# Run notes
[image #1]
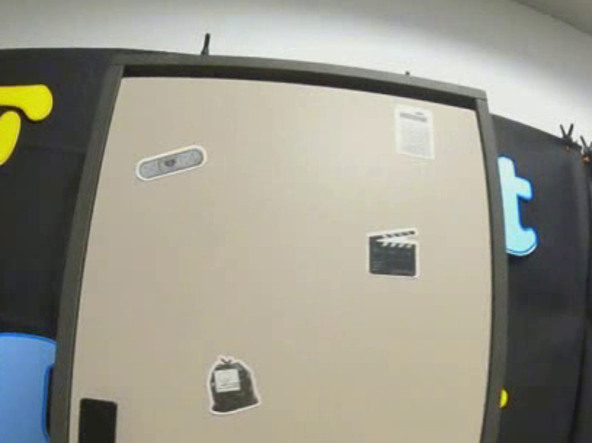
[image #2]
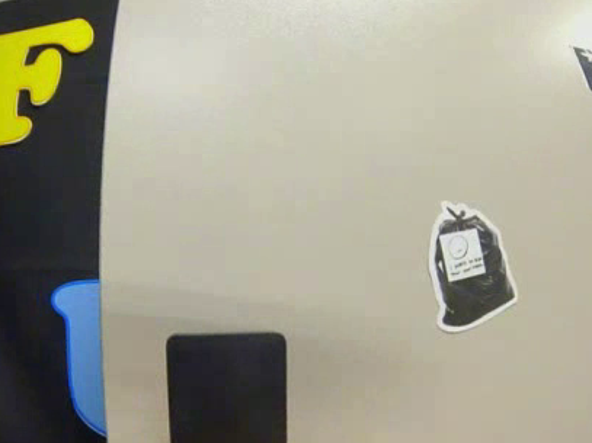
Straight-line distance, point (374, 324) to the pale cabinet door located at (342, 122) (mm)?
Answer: 81
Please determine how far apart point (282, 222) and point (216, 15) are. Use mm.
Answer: 97
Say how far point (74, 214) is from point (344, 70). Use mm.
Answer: 675
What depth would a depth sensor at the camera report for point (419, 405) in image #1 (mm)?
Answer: 370
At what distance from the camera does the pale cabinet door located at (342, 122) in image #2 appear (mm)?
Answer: 166
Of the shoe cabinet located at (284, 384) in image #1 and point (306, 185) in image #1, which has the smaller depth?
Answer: shoe cabinet located at (284, 384) in image #1
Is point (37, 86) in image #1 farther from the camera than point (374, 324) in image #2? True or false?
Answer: true
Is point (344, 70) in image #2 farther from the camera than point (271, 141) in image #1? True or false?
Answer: false
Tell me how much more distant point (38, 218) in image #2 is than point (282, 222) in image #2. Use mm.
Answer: 565
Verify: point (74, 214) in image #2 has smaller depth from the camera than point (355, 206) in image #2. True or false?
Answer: false
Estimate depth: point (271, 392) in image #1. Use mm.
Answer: 357
